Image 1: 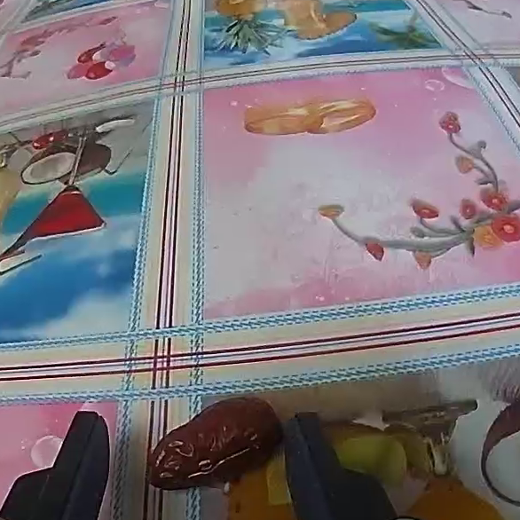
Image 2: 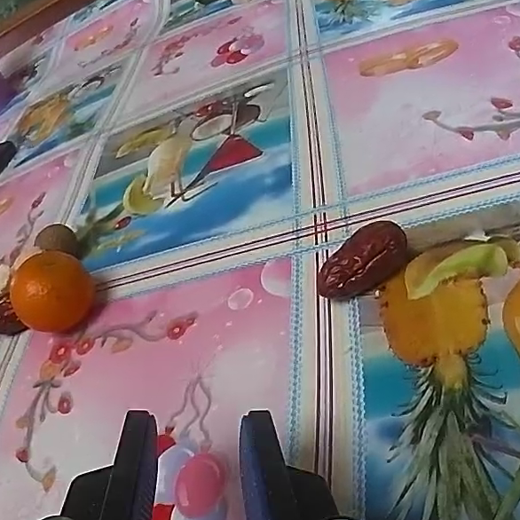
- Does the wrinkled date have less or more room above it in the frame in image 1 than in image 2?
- more
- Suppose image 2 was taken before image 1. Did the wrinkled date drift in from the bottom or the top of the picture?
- the top
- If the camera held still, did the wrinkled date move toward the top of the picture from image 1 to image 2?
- yes
